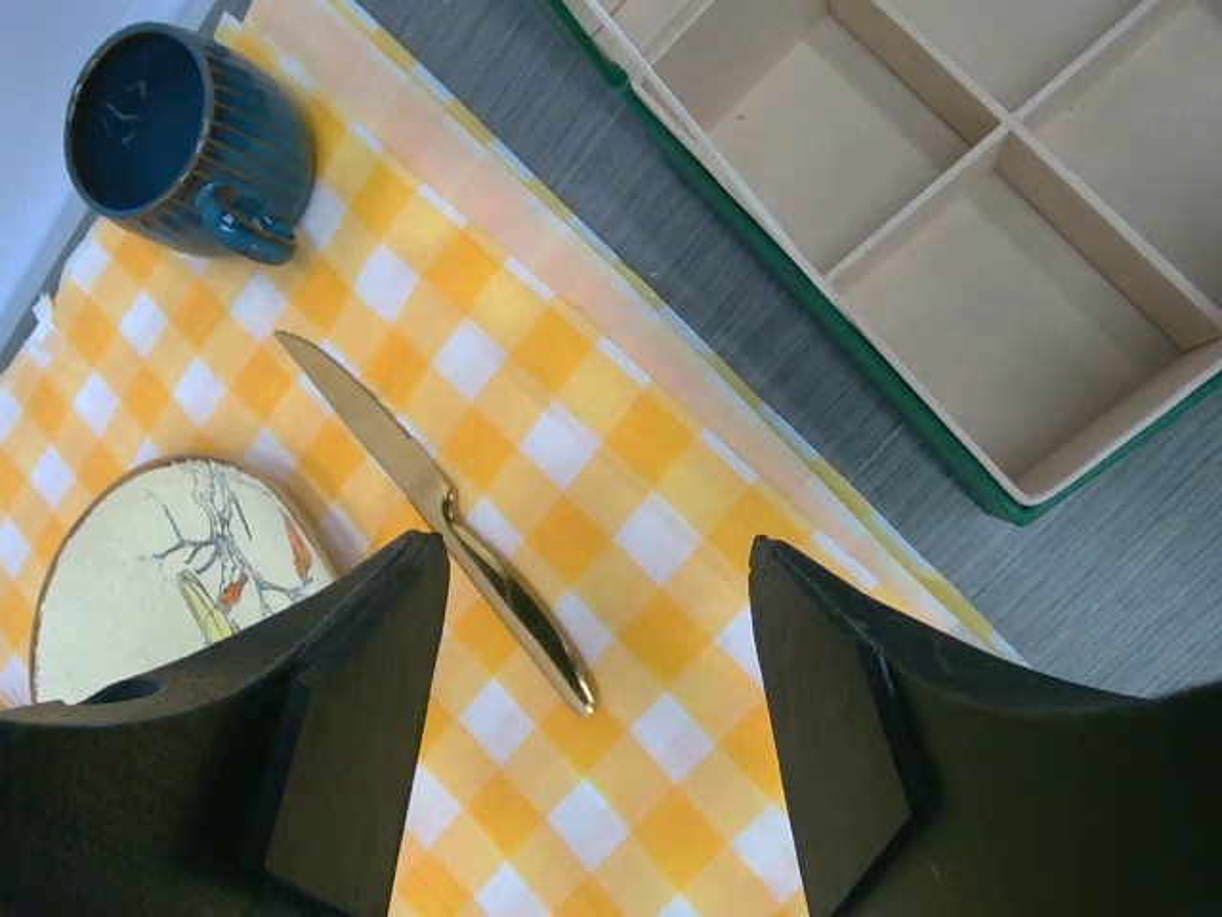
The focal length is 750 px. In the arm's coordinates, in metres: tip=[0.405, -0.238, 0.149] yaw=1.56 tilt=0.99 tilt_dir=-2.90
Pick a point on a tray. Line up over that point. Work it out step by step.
Tray: at (978, 186)
Where the gripper would land: (724, 534)
Offset right in the picture: about 0.085 m
Offset up in the picture: about 0.113 m
Picture right, in the arm's axes = (cos(yaw), sin(yaw)) = (cos(1.56), sin(1.56)) = (0.011, 1.000)
Picture up, in the arm's axes = (-sin(yaw), cos(yaw)) = (-1.000, 0.011)
Move = offset right * picture right + offset up * picture up = 0.085 * (0.011, 1.000) + 0.113 * (-1.000, 0.011) = (-0.112, 0.086) m
Target = tip + move = (0.405, -0.238) + (-0.112, 0.086) = (0.293, -0.152) m
Distance to move = sqrt((-0.112)^2 + 0.086^2) = 0.141 m
Lined up before the move (within 0.02 m)? 0.141 >= 0.02, so no
